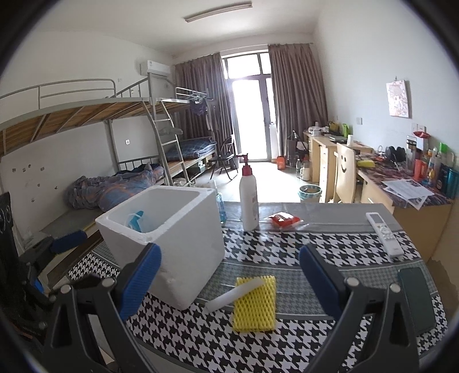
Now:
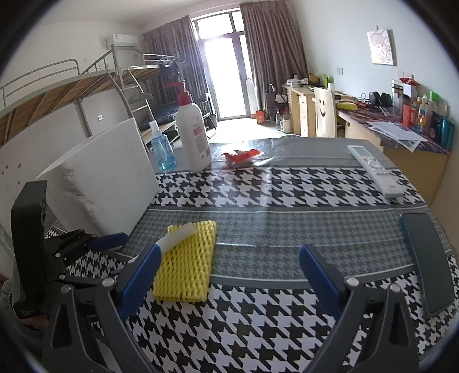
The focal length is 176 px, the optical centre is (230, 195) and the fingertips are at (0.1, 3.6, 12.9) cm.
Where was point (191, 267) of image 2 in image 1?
[262, 308]
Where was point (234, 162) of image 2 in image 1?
[281, 227]
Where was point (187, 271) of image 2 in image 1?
[260, 311]
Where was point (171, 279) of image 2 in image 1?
[248, 316]
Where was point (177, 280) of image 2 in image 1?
[253, 317]
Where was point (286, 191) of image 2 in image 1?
[320, 254]
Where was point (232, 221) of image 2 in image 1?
[284, 276]
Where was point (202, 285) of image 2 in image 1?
[272, 319]
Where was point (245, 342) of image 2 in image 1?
[300, 352]
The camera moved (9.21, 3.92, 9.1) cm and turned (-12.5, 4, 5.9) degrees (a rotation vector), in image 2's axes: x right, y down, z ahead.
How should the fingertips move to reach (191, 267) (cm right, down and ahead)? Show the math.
Same point in image 1: (262, 308)
Lens distortion: too large to triangulate
Depth by eye ≈ 18.0 cm
Right of the camera ≈ -4.3 cm
Down from the camera ≈ 7.9 cm
From the fingertips = (right, down, depth) − fingertips = (-4.3, 7.9, 18.0) − (0.1, 3.6, 12.9) = (-4.4, 4.3, 5.1) cm
Would the fingertips close on that exact spot? no
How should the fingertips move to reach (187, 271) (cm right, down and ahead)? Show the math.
Same point in image 1: (260, 311)
Lens distortion: too large to triangulate
Depth by eye ≈ 17.6 cm
Right of the camera ≈ -4.6 cm
Down from the camera ≈ 8.3 cm
From the fingertips = (right, down, depth) − fingertips = (-4.6, 8.3, 17.6) − (0.1, 3.6, 12.9) = (-4.7, 4.7, 4.7) cm
Would the fingertips close on that exact spot? no
